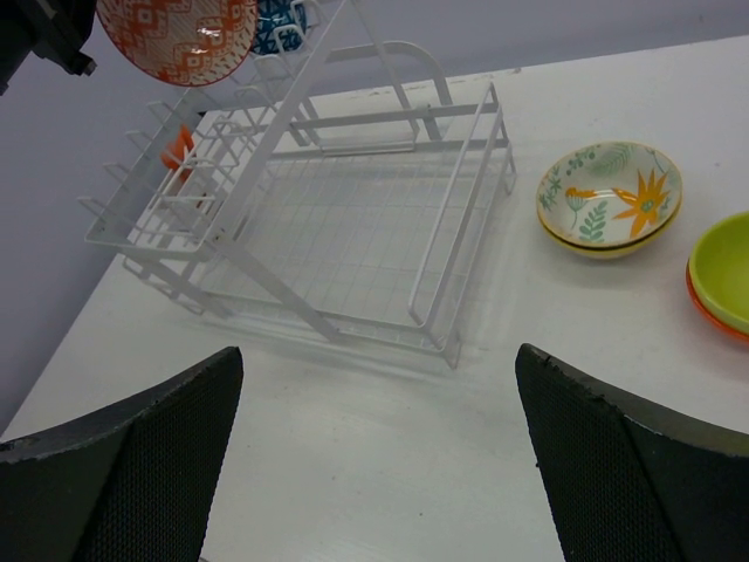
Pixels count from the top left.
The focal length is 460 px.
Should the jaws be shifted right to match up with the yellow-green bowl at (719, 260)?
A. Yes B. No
A
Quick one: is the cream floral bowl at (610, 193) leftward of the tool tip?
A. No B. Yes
A
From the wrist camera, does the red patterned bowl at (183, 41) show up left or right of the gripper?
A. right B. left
B
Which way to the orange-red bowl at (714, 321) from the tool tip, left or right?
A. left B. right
B
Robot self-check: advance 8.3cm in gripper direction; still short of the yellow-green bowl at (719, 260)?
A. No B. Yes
B
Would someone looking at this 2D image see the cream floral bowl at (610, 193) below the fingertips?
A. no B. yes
A
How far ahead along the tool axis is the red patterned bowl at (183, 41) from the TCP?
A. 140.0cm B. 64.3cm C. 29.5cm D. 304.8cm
C
